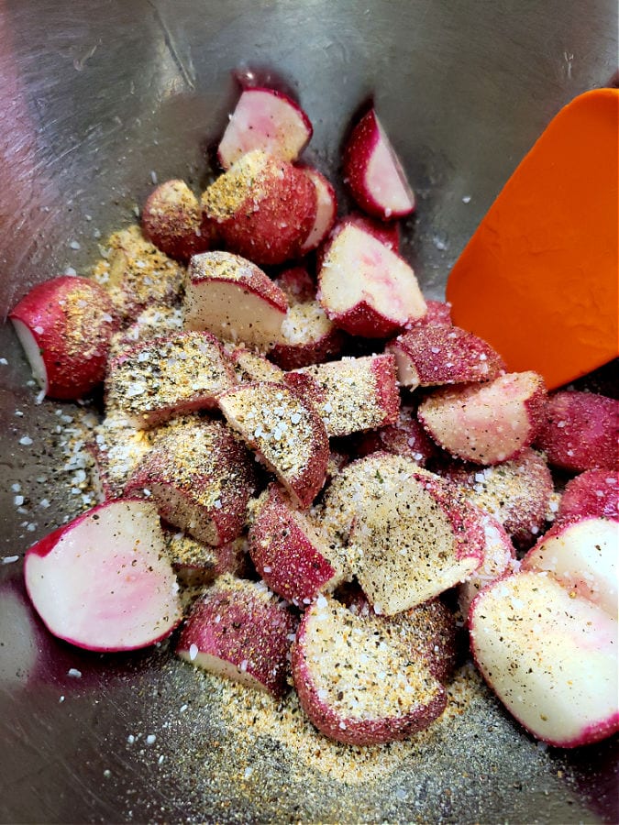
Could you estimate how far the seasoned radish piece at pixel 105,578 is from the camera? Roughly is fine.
approximately 0.15 m

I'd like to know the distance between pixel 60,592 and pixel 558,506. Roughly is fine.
approximately 0.10 m

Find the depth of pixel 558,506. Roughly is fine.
approximately 0.17 m

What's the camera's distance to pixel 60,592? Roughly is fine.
approximately 0.14 m

